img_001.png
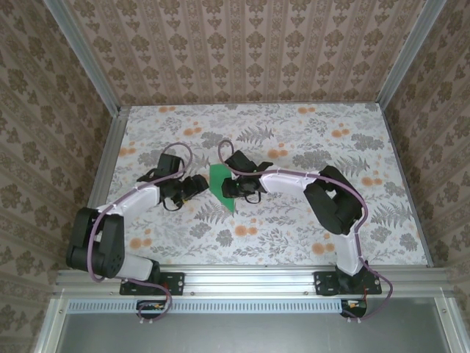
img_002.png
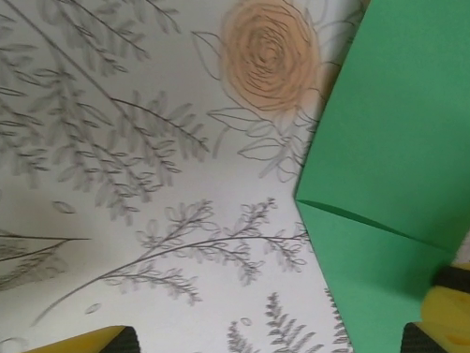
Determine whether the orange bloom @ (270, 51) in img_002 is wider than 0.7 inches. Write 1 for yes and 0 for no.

1

